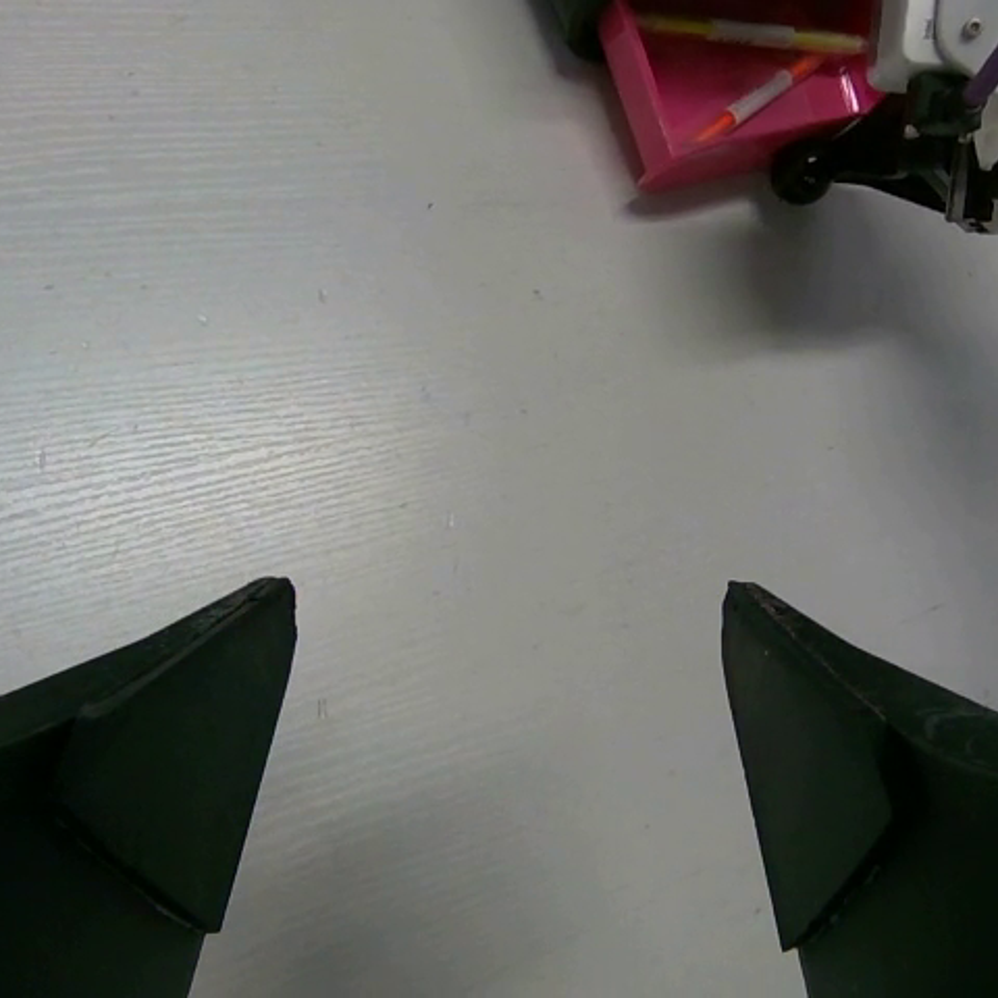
do i go right to grab the yellow pen at 768,36? Write 1 for yes and 0 for no.
Answer: 1
How far away along the pointing direction is the yellow pen at 768,36 from the gripper fingertips (centimeters)?
Answer: 33.7cm
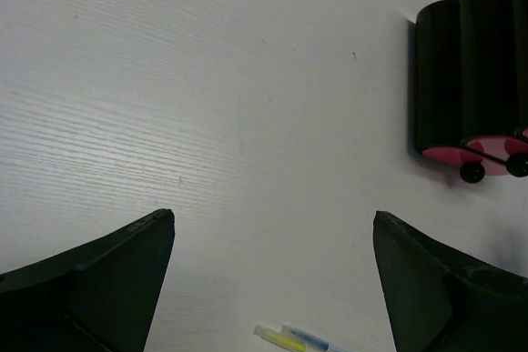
do i go right to grab the blue pen at 319,343? Write 1 for yes and 0 for no.
Answer: 1
How far away along the pointing direction is the blue pen at 319,343 from the gripper fingertips (centimeters)?
Answer: 1.4cm
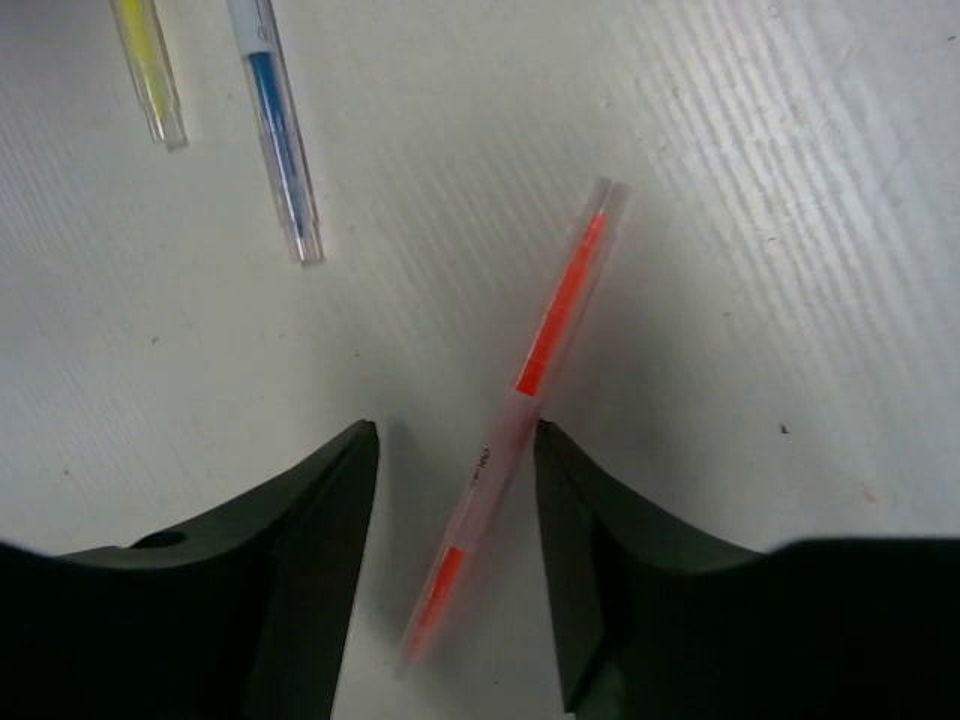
do i go right to grab the yellow pen at 138,23? Write 1 for yes and 0 for no.
Answer: 0
How far away along the pointing direction is the blue pen at 255,26 from the gripper fingertips (centimeters)?
Answer: 8.3cm
